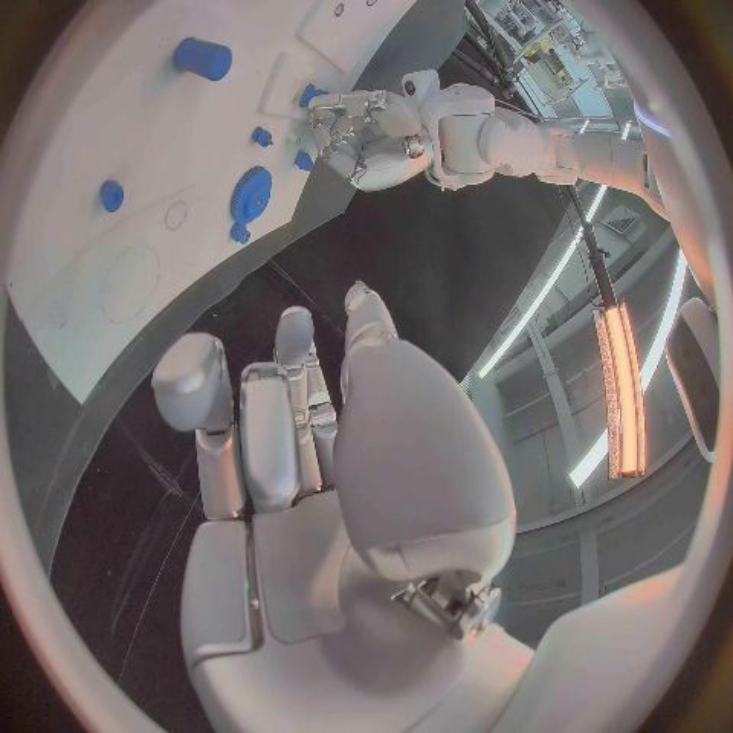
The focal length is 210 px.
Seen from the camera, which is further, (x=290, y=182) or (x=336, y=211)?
(x=336, y=211)

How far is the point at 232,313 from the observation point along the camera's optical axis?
67.2 cm

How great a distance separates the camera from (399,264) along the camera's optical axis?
97.4 cm

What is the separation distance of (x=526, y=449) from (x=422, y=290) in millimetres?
2534

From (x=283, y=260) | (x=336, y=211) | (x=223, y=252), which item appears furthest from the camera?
(x=283, y=260)

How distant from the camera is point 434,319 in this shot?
3.684 ft

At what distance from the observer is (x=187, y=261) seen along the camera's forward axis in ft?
0.534

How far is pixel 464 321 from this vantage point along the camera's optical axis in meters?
1.136

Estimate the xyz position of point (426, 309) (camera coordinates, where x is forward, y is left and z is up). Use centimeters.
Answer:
(109.2, -37.2, 25.3)

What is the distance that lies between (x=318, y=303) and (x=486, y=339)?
3.444 ft

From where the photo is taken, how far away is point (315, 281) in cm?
92.0

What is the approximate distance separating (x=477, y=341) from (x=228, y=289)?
132.8 centimetres

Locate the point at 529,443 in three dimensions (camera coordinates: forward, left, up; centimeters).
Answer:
(216.9, -230.6, -84.8)

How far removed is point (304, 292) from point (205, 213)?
76.8 cm

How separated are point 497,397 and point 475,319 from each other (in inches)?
69.90

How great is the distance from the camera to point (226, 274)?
0.263m

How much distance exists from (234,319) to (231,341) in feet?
0.217

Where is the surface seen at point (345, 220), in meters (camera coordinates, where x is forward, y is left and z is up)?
(0.850, 0.064, 0.532)

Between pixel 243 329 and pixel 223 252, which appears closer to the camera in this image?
pixel 223 252

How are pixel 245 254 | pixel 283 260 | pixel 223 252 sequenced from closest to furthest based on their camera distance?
pixel 223 252 < pixel 245 254 < pixel 283 260

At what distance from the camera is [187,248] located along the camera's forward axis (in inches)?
5.97

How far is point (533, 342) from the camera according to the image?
85.11 inches

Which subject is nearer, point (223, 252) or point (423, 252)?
point (223, 252)
